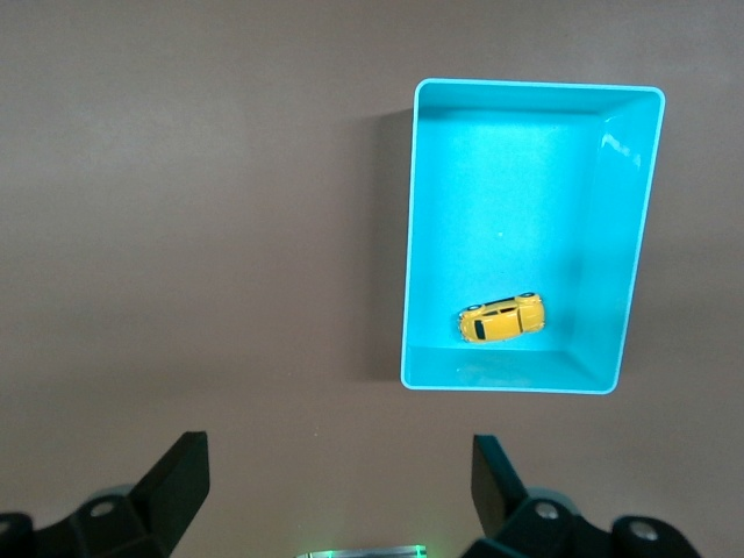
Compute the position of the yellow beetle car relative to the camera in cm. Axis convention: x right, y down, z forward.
(15.9, 4.7, 54.9)
